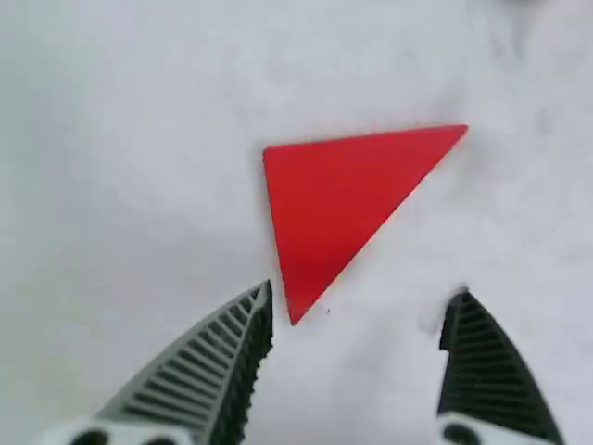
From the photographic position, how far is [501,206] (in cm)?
14.8

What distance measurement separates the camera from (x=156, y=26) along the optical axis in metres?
0.141

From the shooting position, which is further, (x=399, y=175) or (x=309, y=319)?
(x=309, y=319)

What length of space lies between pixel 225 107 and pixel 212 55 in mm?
17

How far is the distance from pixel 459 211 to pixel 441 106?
38 mm

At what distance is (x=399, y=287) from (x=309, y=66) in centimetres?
8.8

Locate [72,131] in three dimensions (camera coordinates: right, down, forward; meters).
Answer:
(-0.083, -0.034, 0.156)

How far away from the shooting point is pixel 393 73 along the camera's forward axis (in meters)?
0.138

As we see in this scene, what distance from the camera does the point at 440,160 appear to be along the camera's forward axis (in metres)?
0.144

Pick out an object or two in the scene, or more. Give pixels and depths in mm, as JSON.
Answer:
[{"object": "red triangle", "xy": [347, 200], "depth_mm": 148}]

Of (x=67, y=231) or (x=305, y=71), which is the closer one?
(x=305, y=71)

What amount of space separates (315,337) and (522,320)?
80 mm

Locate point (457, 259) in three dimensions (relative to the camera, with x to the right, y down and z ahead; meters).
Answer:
(0.060, 0.013, 0.155)

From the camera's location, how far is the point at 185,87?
0.146 metres

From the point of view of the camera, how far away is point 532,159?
0.142m

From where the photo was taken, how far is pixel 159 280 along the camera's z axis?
17.3cm

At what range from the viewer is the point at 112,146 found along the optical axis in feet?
0.512

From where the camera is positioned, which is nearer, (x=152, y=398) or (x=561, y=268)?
(x=152, y=398)
